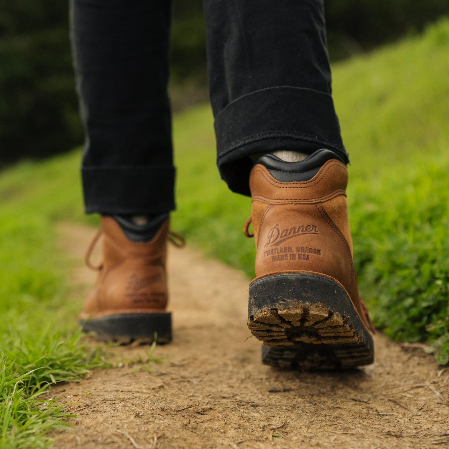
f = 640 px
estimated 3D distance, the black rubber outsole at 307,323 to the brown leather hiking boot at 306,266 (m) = 0.05
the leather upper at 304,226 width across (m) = 0.10
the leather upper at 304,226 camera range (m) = 0.57
